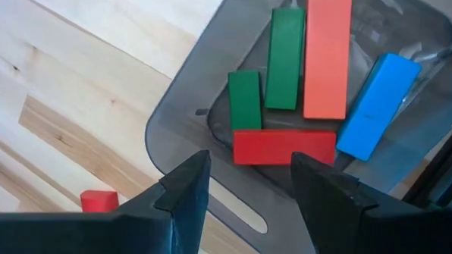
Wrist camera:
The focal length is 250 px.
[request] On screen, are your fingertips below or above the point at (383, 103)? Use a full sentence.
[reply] In the camera image, the fingertips are below the point at (383, 103).
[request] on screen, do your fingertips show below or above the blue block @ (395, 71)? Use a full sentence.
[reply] In the image, the fingertips are below the blue block @ (395, 71).
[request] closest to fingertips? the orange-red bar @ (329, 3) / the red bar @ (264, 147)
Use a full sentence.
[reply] Measured against the orange-red bar @ (329, 3) and the red bar @ (264, 147), the gripper tips sit closer to the red bar.
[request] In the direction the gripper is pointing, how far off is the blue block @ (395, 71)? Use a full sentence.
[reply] The gripper's remaining advance to be level with the blue block @ (395, 71) is 7.0cm.
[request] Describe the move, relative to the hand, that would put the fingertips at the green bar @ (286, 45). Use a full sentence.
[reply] Your fingertips get to the green bar @ (286, 45) if you move the hand 3.3cm right, 4.3cm up and 9.4cm forward.
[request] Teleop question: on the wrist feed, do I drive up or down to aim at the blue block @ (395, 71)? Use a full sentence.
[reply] As shown by the wrist cam, the gripper reaches the blue block @ (395, 71) in aim by moving up.
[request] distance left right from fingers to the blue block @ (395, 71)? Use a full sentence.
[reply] Taken left-right from the claw, the blue block @ (395, 71) is located 10.3cm right.
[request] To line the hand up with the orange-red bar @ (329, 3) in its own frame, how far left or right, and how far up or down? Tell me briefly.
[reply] It's 6.0cm right and 7.2cm up.
